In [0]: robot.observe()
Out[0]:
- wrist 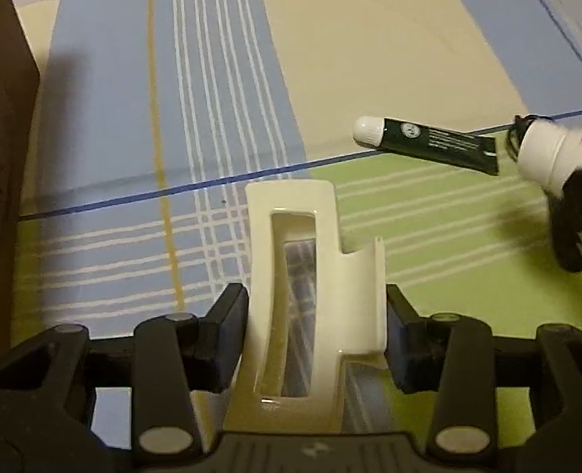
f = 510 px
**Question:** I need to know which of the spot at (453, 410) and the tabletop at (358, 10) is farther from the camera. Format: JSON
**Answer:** {"estimate": "tabletop at (358, 10)"}

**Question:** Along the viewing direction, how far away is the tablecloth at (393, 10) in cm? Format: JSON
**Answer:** {"estimate_cm": 31.6}

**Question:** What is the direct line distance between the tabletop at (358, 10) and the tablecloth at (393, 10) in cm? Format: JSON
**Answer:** {"estimate_cm": 2.4}

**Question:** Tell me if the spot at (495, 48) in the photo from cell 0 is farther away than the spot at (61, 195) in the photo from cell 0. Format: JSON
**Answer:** {"estimate": true}

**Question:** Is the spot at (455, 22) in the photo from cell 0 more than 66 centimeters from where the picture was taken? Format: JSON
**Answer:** {"estimate": false}

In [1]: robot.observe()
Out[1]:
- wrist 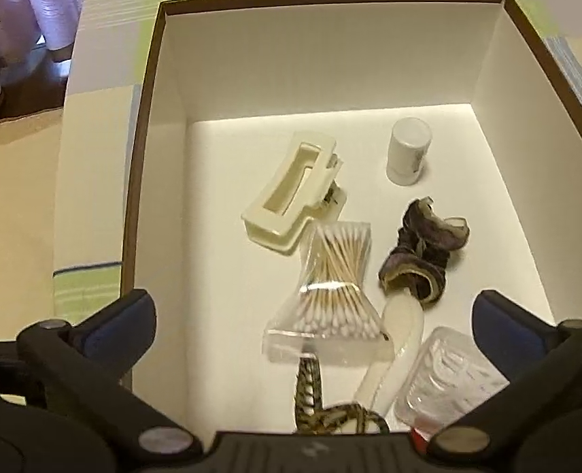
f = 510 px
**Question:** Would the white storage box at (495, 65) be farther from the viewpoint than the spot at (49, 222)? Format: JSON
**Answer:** {"estimate": false}

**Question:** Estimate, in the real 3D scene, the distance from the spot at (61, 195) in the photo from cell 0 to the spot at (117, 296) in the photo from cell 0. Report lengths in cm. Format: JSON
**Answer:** {"estimate_cm": 6.5}

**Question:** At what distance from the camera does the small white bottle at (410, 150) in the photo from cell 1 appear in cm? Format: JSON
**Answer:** {"estimate_cm": 32.7}

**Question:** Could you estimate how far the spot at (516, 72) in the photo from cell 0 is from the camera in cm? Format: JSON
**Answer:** {"estimate_cm": 30.0}

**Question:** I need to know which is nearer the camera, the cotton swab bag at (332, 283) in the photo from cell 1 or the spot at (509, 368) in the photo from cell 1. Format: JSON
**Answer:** {"estimate": "spot at (509, 368) in the photo from cell 1"}

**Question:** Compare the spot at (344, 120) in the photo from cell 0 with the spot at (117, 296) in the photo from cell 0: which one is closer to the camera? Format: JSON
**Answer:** {"estimate": "spot at (117, 296) in the photo from cell 0"}

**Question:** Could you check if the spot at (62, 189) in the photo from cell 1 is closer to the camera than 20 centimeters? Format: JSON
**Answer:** {"estimate": false}

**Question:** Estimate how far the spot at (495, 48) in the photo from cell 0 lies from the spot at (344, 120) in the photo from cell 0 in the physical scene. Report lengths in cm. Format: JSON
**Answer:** {"estimate_cm": 13.1}

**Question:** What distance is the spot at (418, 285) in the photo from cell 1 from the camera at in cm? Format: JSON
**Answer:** {"estimate_cm": 30.3}

